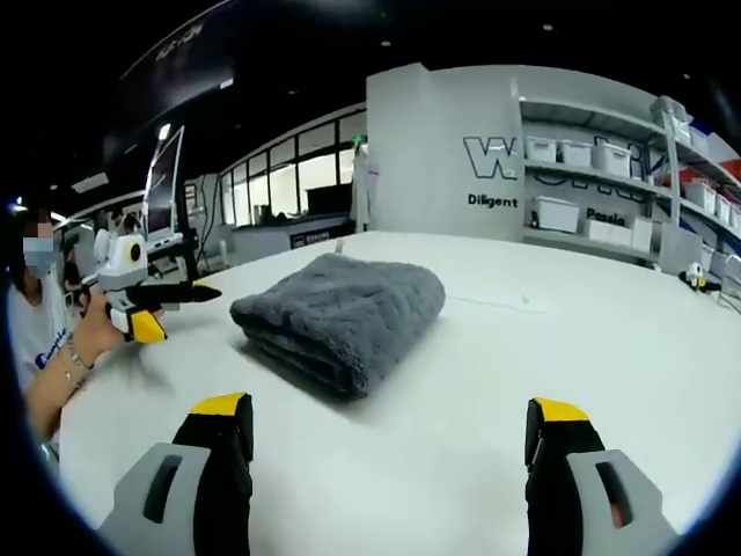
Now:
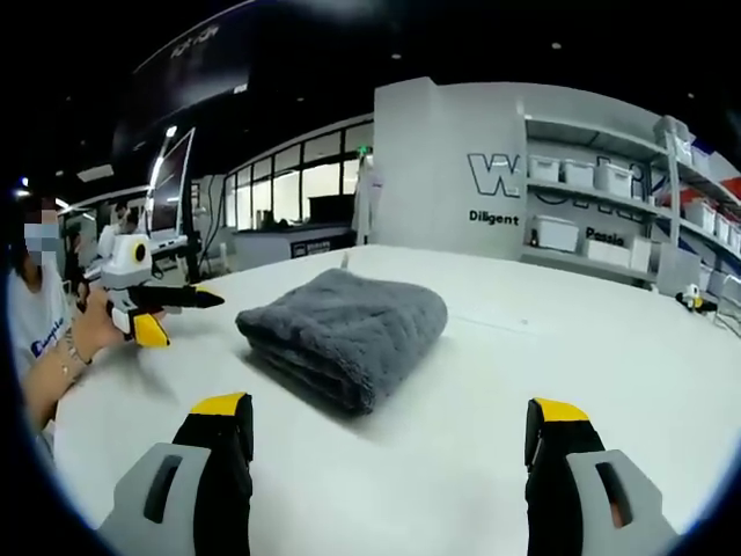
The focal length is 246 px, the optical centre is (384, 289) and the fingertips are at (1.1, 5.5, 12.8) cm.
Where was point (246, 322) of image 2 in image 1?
[240, 311]
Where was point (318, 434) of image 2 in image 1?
[313, 421]
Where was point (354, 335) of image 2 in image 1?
[345, 316]
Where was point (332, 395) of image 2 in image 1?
[324, 379]
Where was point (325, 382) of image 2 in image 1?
[317, 366]
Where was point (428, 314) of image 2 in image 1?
[423, 292]
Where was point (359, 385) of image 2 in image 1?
[350, 367]
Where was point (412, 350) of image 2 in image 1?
[406, 329]
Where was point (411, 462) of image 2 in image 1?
[408, 447]
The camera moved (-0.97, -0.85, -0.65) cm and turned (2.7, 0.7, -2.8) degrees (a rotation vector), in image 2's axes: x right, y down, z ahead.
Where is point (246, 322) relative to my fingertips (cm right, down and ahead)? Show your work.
In image 1: (240, 311)
Lens distortion: too large to triangulate
Depth: about 22.1 cm
Right of the camera: about -14.0 cm
Down from the camera: about 3.4 cm
Offset = (right, down, depth) - fingertips = (-14.0, 3.4, 22.1) - (1.1, 5.5, 12.8) = (-15.1, -2.1, 9.3) cm
If I closed now, would that point be between the fingertips? no
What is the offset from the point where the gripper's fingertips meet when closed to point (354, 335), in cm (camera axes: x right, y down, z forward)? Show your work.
In image 1: (345, 316)
Lens distortion: small
Corrected for the turn = (345, 316) rotated by (-2.7, -0.7, 2.8) degrees = (340, 326)
Disparity in x = 340 - 354 = -14 px
Pixels from centre = 340 - 384 = -44 px
Depth = (focal length * move right - pixels from centre * move ahead) / disparity = (246 * (-0.97) - (-44) * (-0.65)) / (-14) = (-238.62 - 28.6) / (-14) = -267.22 / (-14) = 19.1 cm
Right of the camera = (x - centre x) * depth / focal length = (354 - 384) * 19.1 / 246 = -2.3 cm
Down from the camera = (y - centre y) * depth / focal length = (335 - 289) * 19.1 / 246 = 3.6 cm
Offset = (right, down, depth) - fingertips = (-2.3, 3.6, 19.1) - (1.1, 5.5, 12.8) = (-3.4, -1.9, 6.3) cm
If I closed now, would that point be between the fingertips? no
